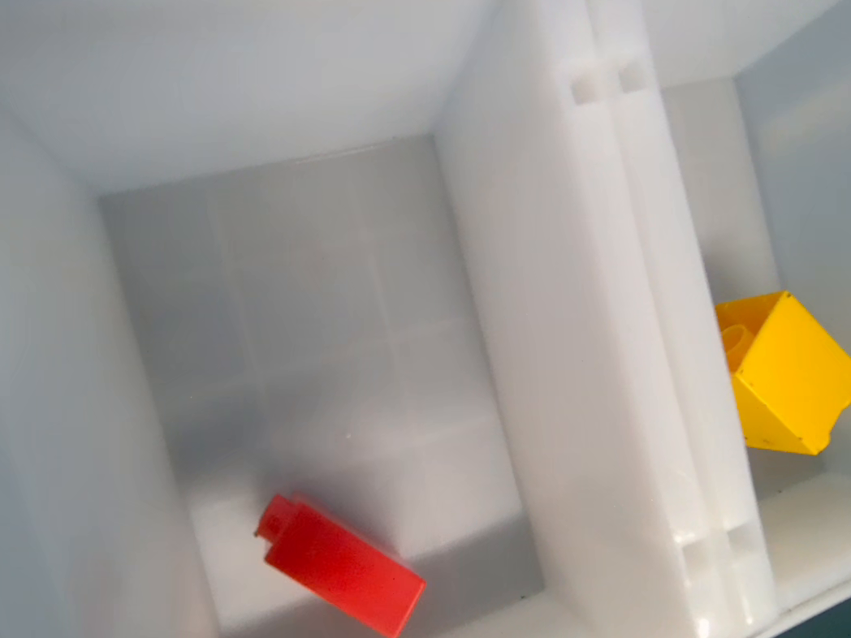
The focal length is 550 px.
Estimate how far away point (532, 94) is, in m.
0.11
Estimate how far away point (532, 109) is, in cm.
11.4
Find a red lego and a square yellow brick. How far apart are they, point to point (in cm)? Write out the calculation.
Red lego: at (318, 553), depth: about 13.7 cm
Square yellow brick: at (795, 374), depth: about 16.9 cm
Offset across the image: about 14.6 cm
Depth offset = 16.9 - 13.7 = 3.2 cm
Straight-line distance = sqrt(offset across the image^2 + depth offset^2) = sqrt(14.6^2 + 3.2^2) = 14.9 cm
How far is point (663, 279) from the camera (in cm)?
10.8
